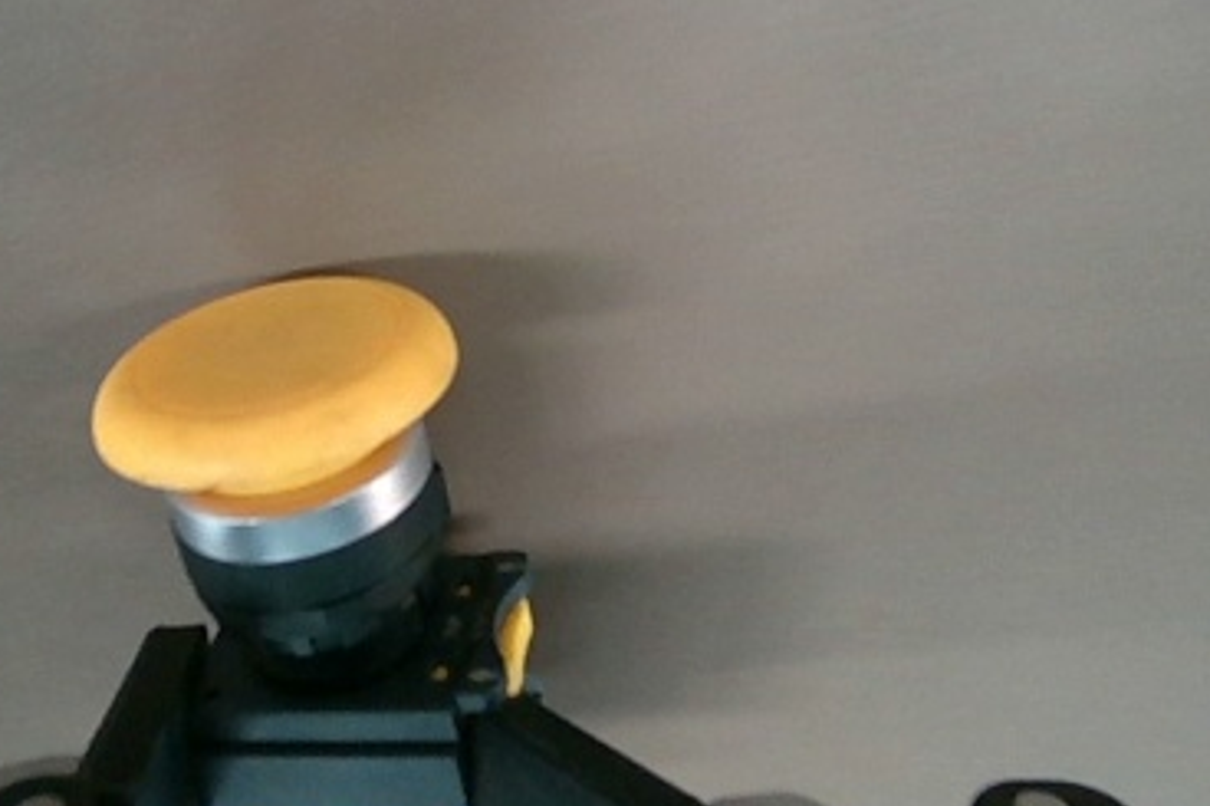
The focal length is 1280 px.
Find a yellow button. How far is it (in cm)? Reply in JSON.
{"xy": [281, 383], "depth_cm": 12.9}
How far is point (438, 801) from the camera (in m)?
0.135
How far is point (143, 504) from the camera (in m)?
0.166
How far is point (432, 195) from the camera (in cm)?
15.0
